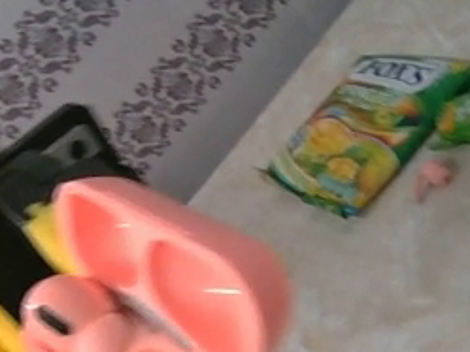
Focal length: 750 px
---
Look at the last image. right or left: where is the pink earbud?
left
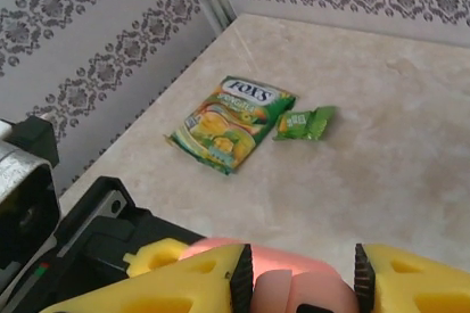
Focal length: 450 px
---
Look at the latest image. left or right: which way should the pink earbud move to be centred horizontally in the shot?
left
